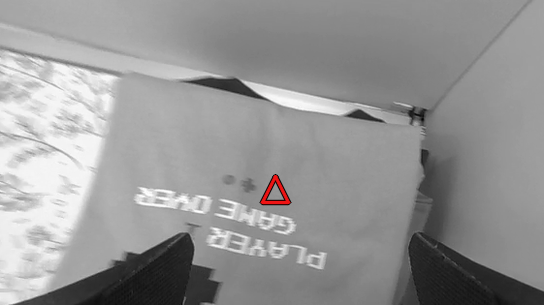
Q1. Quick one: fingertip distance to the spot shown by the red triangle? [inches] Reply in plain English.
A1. I estimate 5.0 inches.

